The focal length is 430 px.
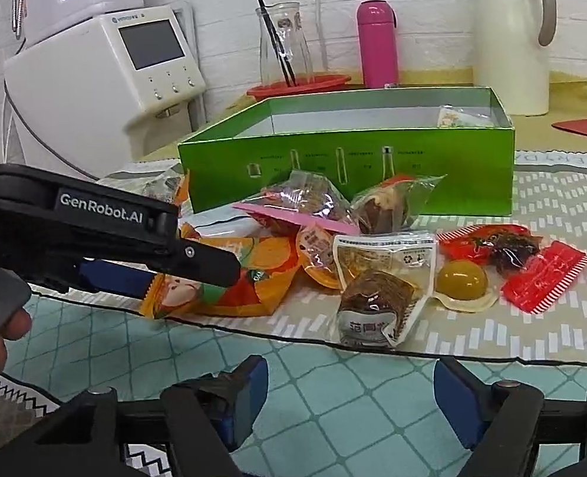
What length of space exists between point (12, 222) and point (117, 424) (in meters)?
0.104

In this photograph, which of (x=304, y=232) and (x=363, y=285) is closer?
(x=363, y=285)

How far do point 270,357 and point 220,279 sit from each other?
0.047m

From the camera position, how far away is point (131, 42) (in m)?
0.756

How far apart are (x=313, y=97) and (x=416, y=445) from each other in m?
0.455

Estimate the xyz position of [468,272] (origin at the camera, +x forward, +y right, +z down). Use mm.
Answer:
(227, 96, 18)

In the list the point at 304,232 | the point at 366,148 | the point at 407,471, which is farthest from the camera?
the point at 366,148

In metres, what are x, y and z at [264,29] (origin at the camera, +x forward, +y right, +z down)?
(0.705, -0.058, -0.362)

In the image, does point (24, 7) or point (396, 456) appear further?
point (24, 7)

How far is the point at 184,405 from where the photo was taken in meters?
0.084

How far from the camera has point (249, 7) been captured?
0.835m

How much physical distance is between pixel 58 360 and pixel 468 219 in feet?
1.002

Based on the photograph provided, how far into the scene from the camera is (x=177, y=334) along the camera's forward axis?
25.0cm

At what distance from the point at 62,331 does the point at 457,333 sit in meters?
0.253

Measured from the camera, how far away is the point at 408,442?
0.156m

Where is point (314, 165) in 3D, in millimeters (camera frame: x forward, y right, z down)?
(343, 16, -57)

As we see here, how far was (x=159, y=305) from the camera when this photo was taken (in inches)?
9.82

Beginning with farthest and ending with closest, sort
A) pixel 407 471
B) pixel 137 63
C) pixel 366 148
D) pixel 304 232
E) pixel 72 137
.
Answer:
pixel 72 137 > pixel 137 63 > pixel 366 148 > pixel 304 232 > pixel 407 471

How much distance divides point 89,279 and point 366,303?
0.160 meters

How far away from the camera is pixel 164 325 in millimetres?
259

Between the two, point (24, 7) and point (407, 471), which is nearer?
point (407, 471)

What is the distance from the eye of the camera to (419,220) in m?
0.325

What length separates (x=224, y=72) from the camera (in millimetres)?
925
